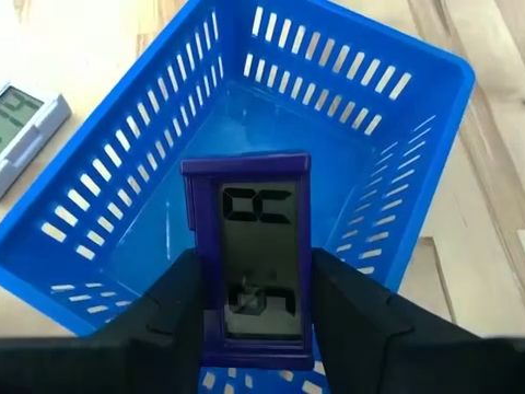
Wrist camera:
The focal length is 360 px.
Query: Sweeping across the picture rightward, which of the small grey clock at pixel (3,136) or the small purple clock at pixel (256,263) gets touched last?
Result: the small purple clock
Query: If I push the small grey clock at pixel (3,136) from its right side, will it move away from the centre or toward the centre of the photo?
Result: away from the centre
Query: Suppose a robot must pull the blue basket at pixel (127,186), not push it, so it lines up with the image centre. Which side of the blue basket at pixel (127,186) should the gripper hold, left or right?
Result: right
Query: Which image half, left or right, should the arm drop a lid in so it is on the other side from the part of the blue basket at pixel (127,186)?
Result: right
